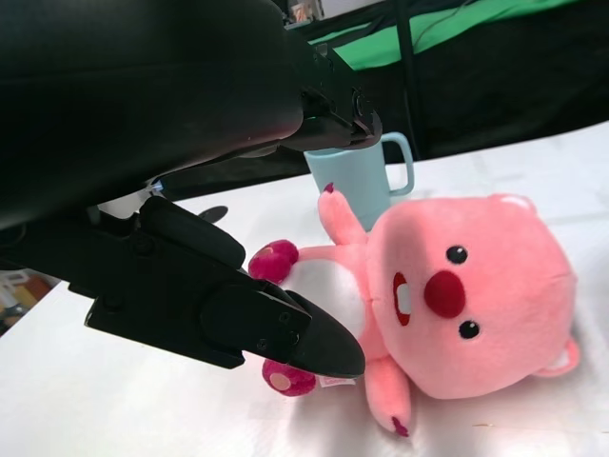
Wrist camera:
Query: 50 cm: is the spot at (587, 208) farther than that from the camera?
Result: no
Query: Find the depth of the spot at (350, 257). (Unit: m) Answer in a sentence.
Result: The estimated depth of the spot at (350, 257) from the camera is 0.219 m.
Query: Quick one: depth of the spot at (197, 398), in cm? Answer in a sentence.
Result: Relative to the camera, the spot at (197, 398) sits at a depth of 28.0 cm.
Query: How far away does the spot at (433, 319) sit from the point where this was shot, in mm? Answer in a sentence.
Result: The distance from the camera to the spot at (433, 319) is 190 mm.
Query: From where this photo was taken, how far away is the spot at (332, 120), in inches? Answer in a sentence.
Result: The distance from the camera to the spot at (332, 120) is 4.7 in.
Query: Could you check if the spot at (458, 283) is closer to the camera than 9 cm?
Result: no
